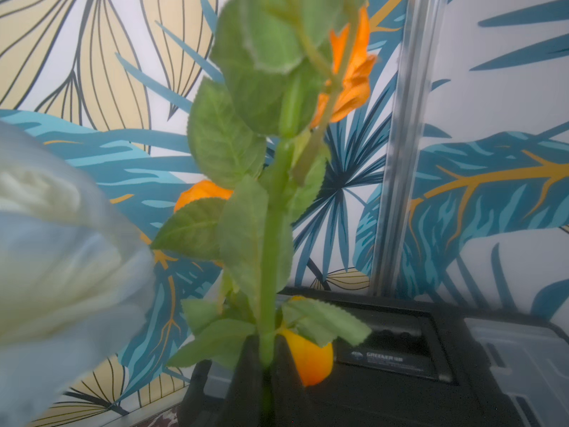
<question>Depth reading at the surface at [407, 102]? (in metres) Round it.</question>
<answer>0.38 meters</answer>
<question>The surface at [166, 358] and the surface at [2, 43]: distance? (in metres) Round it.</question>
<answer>0.43 meters</answer>
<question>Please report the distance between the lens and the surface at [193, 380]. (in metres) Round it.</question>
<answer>0.25 meters</answer>
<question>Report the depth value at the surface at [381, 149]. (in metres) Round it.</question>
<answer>0.43 meters</answer>
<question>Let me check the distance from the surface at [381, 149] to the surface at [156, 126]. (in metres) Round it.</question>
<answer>0.35 meters</answer>
